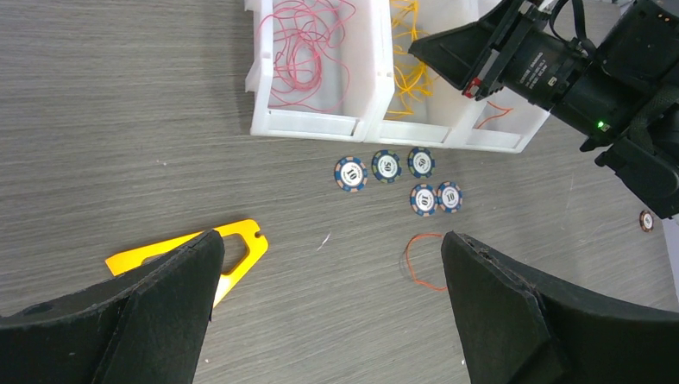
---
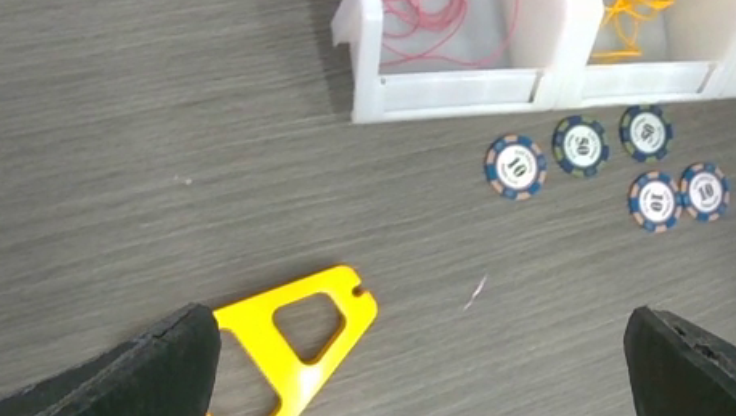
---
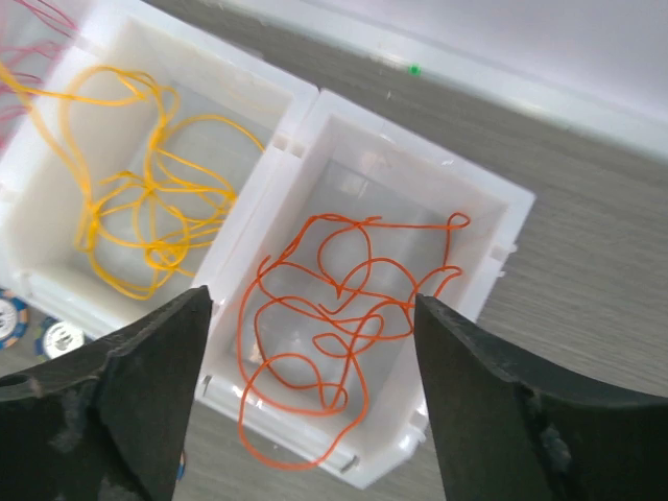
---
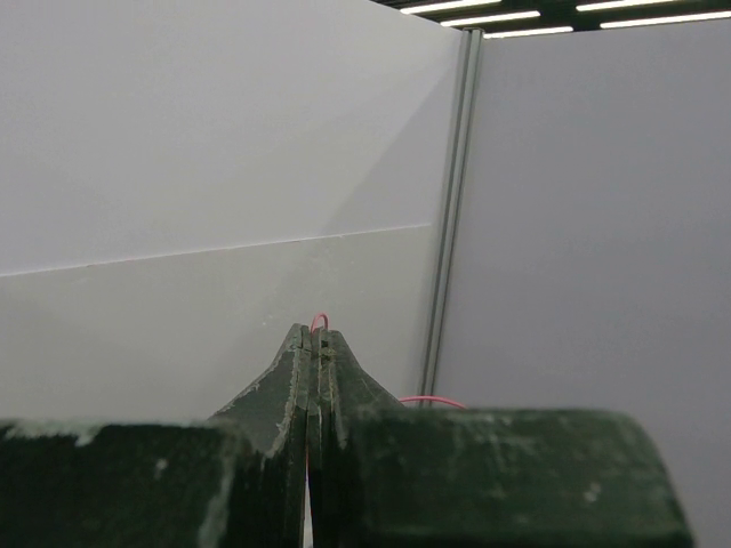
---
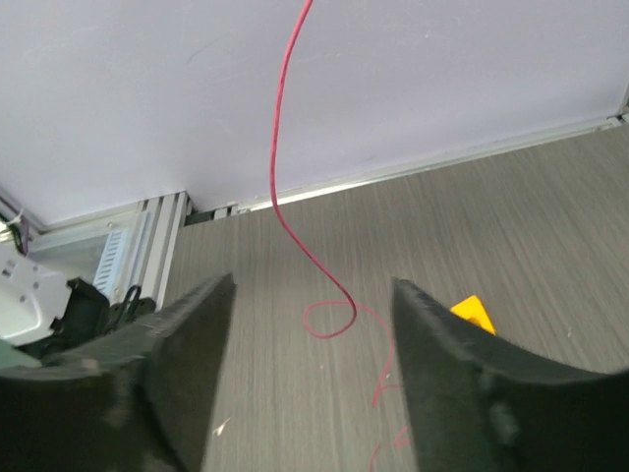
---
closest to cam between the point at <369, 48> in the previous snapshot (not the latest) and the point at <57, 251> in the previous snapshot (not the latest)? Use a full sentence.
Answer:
Between the point at <57, 251> in the previous snapshot (not the latest) and the point at <369, 48> in the previous snapshot (not the latest), the nearer to the camera turns out to be the point at <57, 251> in the previous snapshot (not the latest).
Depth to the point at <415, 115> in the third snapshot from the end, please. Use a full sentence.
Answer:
The image puts the point at <415, 115> in the third snapshot from the end at a depth of 31.2 cm.
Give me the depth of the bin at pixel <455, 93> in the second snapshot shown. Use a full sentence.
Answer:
The bin at pixel <455, 93> in the second snapshot shown has a depth from the camera of 38.1 cm.
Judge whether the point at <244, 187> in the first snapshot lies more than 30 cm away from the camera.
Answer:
yes
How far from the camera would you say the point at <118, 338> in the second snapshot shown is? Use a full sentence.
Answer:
Looking through the camera, the point at <118, 338> in the second snapshot shown is about 37.3 cm away.
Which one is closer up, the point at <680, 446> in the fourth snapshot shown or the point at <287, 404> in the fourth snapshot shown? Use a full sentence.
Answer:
The point at <680, 446> in the fourth snapshot shown and the point at <287, 404> in the fourth snapshot shown differ in depth, and the closer of them is the point at <287, 404> in the fourth snapshot shown.
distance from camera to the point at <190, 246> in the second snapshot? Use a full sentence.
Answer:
As far as I can tell, the point at <190, 246> in the second snapshot is 38.5 cm from the camera.
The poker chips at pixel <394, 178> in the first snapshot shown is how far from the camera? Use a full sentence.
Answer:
The image puts the poker chips at pixel <394, 178> in the first snapshot shown at a depth of 44.9 cm.
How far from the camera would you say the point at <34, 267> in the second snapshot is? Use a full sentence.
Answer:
From where the picture was taken, the point at <34, 267> in the second snapshot is about 36.8 cm away.
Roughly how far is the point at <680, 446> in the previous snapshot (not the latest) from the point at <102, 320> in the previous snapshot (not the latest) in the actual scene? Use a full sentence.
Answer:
The Euclidean distance from the point at <680, 446> in the previous snapshot (not the latest) to the point at <102, 320> in the previous snapshot (not the latest) measures 89.2 cm.
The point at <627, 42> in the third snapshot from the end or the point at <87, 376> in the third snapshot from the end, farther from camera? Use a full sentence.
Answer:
Measured from the camera, the farther of the point at <627, 42> in the third snapshot from the end and the point at <87, 376> in the third snapshot from the end is the point at <627, 42> in the third snapshot from the end.
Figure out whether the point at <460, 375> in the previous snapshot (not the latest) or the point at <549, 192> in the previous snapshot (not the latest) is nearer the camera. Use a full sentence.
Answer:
Of the point at <549, 192> in the previous snapshot (not the latest) and the point at <460, 375> in the previous snapshot (not the latest), nearest the camera position is the point at <549, 192> in the previous snapshot (not the latest).
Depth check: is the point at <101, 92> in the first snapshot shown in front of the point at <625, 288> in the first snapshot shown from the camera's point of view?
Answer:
yes
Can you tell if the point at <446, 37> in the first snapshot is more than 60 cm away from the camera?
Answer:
no
